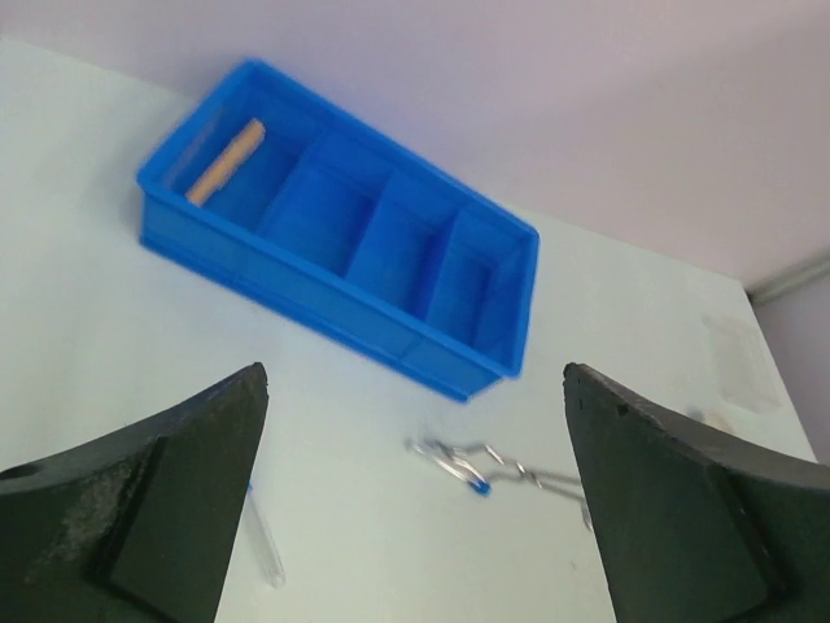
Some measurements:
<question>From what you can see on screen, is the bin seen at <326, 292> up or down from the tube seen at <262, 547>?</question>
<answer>up</answer>
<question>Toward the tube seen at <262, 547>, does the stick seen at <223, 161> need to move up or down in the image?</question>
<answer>down</answer>
